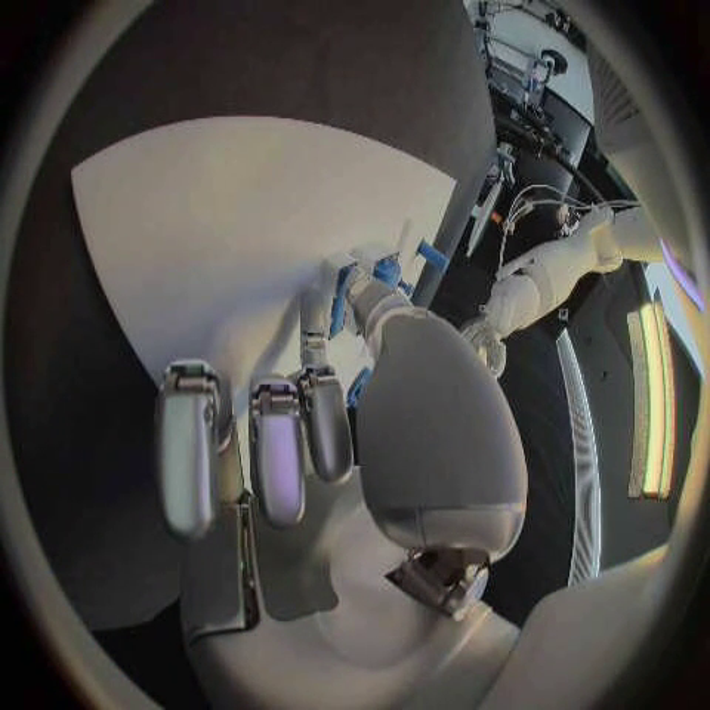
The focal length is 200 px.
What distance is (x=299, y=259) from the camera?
11.1 cm

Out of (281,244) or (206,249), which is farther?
(281,244)

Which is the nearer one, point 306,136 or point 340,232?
point 306,136

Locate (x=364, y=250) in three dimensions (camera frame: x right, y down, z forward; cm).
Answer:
(1.2, -6.8, 15.4)

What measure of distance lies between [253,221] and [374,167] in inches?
3.56

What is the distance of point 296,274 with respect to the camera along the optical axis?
11.5 cm

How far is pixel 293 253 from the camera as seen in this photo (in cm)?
10.5

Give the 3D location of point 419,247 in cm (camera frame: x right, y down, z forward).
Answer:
(9.2, -11.4, 24.0)

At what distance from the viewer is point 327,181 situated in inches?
3.69

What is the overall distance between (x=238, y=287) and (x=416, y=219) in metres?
0.21

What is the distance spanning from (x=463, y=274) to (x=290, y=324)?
6.848 ft

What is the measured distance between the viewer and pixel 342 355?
0.807 ft

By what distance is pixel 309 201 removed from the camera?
9.3cm

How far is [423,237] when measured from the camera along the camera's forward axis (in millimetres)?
255

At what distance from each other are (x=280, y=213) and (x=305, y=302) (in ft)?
0.16

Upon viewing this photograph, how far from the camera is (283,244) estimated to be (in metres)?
0.10

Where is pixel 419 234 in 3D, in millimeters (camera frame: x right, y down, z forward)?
(92, -127, 236)

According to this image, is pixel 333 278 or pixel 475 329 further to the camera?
pixel 475 329

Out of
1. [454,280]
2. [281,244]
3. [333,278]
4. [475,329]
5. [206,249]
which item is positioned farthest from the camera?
[454,280]

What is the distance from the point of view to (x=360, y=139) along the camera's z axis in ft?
0.30

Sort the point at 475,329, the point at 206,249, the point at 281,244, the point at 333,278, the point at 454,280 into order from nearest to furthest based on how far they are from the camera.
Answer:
the point at 206,249 → the point at 281,244 → the point at 333,278 → the point at 475,329 → the point at 454,280

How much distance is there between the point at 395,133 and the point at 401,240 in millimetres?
102

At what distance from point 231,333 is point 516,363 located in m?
1.97
